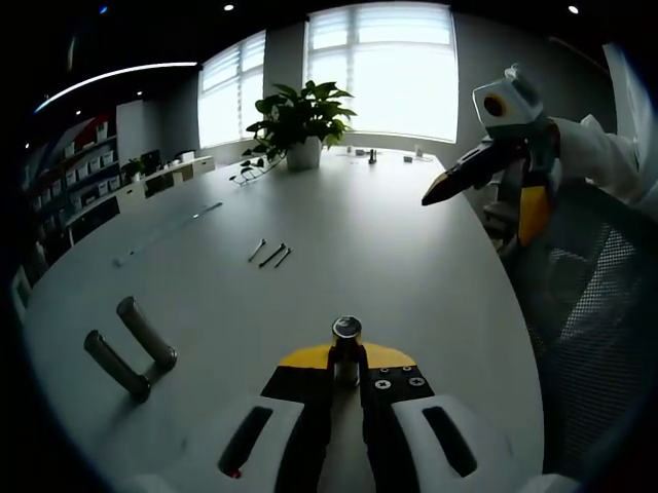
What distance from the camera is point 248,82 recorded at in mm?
2309

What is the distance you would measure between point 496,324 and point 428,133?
7.871 feet

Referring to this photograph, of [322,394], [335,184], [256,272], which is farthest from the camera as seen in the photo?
[335,184]

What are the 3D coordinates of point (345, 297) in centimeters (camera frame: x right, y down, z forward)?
(0.3, 4.4, 20.4)

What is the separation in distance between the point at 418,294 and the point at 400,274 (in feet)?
0.12

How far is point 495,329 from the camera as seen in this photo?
0.16m

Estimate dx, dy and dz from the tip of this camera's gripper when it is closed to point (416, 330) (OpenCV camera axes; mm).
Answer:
(59, 8, 52)

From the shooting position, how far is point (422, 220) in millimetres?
367

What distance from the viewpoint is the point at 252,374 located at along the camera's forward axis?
0.424 ft

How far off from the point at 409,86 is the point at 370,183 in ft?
6.83

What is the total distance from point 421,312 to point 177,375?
0.715ft

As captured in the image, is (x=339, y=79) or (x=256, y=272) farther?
(x=339, y=79)

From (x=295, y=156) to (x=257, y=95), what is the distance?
275.2 cm

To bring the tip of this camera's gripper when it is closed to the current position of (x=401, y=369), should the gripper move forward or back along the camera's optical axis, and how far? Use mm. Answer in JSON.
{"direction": "back", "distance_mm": 35}

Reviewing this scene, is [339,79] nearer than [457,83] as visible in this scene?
No

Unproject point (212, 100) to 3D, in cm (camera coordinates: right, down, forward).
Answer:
(-227.7, -264.7, 261.1)

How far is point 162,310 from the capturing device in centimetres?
16.8

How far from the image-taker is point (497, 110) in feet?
0.46

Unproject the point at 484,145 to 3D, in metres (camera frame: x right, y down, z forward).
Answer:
(0.168, -0.125, 0.195)

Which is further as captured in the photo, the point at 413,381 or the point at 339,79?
the point at 339,79

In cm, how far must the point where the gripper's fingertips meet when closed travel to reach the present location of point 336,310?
7.4

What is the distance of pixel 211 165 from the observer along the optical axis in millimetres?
2627

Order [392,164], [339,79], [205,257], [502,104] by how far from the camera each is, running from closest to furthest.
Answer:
[502,104], [205,257], [392,164], [339,79]

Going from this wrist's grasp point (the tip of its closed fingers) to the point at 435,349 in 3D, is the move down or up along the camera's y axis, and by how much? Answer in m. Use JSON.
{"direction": "down", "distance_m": 0.020}

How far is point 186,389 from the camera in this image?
10.5cm

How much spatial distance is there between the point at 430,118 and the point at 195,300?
2505 millimetres

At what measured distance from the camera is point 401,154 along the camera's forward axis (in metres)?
1.41
